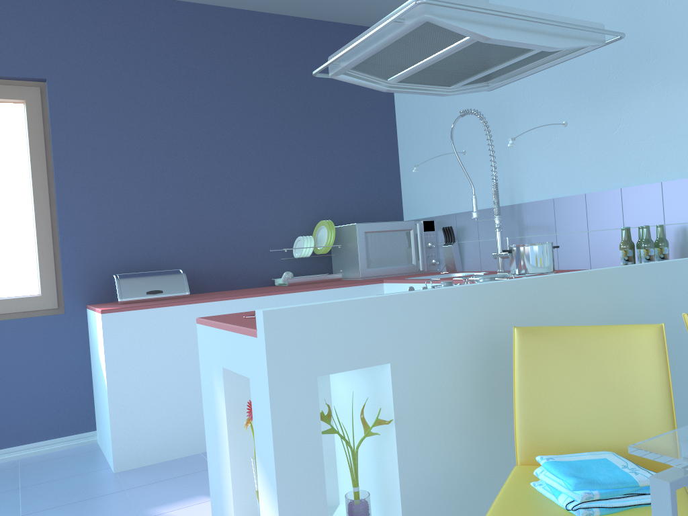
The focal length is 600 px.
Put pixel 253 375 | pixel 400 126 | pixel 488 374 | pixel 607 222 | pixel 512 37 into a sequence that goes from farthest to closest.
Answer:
pixel 400 126, pixel 607 222, pixel 512 37, pixel 488 374, pixel 253 375

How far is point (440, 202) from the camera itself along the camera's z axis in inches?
154

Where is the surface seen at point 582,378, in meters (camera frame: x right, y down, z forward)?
(0.57, 0.29, 1.43)

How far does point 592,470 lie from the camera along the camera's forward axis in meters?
1.21

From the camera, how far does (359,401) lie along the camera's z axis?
173cm

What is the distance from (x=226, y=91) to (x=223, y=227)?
0.84 metres

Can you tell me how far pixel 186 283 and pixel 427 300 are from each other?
6.25 ft

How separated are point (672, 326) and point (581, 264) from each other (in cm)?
81

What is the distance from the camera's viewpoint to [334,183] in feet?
13.2

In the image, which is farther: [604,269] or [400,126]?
[400,126]

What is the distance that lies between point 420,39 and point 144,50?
2.12 metres

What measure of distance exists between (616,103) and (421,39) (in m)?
1.30

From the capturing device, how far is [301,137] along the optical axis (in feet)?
12.8

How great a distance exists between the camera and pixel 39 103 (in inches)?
126

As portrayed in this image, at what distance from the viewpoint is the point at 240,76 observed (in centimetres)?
372

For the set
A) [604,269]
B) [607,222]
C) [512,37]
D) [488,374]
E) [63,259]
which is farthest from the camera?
[63,259]

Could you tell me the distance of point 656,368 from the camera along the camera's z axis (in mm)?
1357

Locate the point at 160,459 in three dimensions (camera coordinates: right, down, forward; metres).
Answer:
(-0.87, 0.96, 2.83)

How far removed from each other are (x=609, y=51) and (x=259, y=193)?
2.10 meters

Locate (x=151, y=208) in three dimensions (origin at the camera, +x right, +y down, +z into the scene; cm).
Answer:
(-111, -28, 343)

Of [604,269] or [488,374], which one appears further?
[604,269]

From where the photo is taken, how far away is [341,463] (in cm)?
186

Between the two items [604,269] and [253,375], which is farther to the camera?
[604,269]
